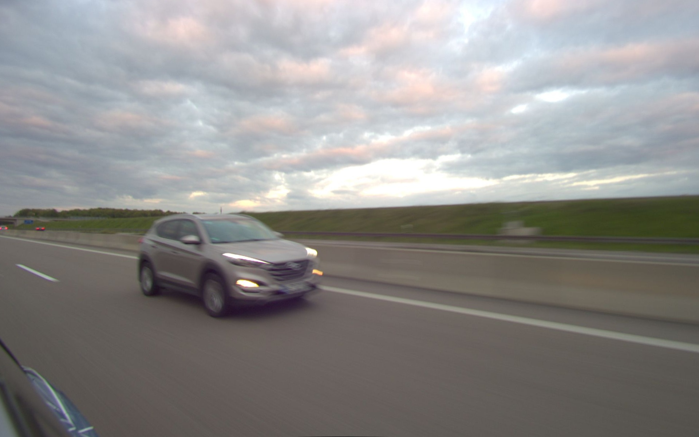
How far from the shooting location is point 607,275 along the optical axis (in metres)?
5.72

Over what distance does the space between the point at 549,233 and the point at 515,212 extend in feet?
15.1

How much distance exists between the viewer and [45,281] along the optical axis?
9.51 meters

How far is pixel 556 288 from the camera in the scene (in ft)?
20.0

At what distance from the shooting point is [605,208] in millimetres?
25598

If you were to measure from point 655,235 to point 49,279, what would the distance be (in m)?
29.4

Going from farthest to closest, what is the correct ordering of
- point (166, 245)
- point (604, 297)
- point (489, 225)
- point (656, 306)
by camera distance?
1. point (489, 225)
2. point (166, 245)
3. point (604, 297)
4. point (656, 306)

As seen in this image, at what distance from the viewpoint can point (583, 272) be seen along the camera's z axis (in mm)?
5927

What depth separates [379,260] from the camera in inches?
341

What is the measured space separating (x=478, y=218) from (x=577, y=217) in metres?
7.17

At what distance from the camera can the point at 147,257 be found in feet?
26.0

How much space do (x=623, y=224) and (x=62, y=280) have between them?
2929cm

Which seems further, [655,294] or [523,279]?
[523,279]

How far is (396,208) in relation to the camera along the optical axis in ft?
128

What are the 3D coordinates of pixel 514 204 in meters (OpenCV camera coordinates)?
(14.60, -1.04, 31.03)

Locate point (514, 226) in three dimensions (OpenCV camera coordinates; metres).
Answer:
(12.43, 0.64, 26.42)

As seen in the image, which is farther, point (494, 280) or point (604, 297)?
point (494, 280)

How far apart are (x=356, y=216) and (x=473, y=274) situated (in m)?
33.8

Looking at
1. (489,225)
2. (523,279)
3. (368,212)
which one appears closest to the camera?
(523,279)

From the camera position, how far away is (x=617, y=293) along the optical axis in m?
5.56

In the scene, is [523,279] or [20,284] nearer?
[523,279]

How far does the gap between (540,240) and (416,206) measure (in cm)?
1641

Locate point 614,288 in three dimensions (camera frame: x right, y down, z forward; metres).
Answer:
(4.19, 1.07, 5.63)
